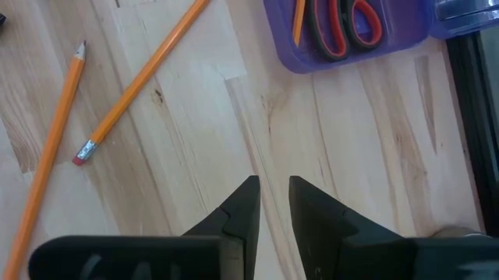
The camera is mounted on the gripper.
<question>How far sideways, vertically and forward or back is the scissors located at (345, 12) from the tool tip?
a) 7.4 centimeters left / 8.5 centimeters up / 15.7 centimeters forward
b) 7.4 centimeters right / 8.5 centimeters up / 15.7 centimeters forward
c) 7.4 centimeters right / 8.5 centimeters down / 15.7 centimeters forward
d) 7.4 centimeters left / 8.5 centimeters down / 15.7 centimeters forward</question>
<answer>b) 7.4 centimeters right / 8.5 centimeters up / 15.7 centimeters forward</answer>
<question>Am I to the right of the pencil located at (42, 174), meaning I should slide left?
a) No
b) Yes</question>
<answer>b) Yes</answer>
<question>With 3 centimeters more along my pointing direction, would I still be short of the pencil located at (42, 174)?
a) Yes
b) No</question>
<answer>a) Yes</answer>
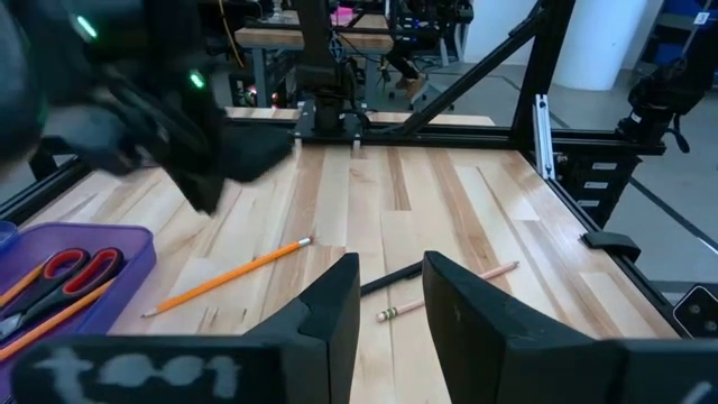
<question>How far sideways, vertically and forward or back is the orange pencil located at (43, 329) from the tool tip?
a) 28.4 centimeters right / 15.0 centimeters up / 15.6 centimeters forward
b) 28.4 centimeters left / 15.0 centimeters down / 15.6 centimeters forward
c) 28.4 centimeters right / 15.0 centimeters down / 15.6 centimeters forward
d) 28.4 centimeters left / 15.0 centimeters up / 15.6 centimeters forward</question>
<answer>b) 28.4 centimeters left / 15.0 centimeters down / 15.6 centimeters forward</answer>
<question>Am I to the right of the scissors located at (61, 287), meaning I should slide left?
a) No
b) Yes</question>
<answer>b) Yes</answer>
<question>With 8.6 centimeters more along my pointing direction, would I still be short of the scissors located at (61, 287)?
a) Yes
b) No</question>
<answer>a) Yes</answer>
